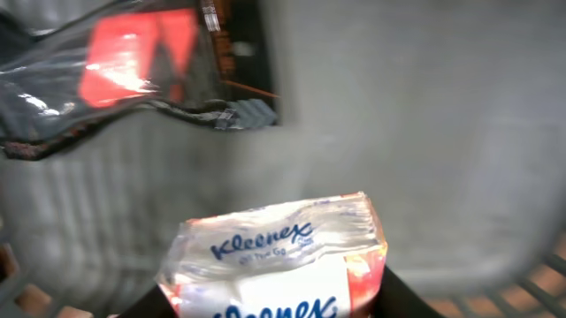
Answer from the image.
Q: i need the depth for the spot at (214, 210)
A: 18.0 centimetres
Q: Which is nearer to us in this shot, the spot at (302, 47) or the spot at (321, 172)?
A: the spot at (302, 47)
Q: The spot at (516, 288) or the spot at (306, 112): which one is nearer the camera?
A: the spot at (306, 112)
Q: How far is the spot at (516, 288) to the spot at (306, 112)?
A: 21.5 centimetres
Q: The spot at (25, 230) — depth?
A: 16.4 centimetres
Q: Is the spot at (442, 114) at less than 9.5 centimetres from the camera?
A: nope
